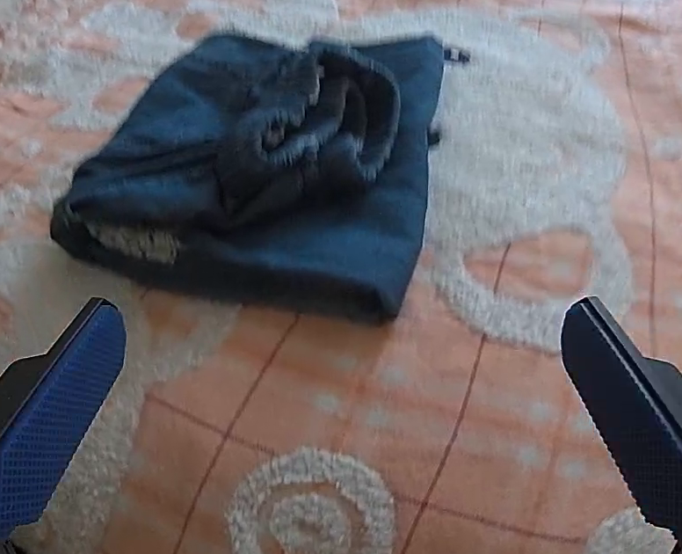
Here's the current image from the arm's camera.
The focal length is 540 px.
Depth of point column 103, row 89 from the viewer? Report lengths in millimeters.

around 395 millimeters

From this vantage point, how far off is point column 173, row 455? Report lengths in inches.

around 8 inches

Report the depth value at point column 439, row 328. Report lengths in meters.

around 0.23 meters

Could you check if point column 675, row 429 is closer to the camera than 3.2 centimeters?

no

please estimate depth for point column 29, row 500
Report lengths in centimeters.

around 7 centimeters

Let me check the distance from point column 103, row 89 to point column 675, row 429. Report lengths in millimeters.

around 444 millimeters

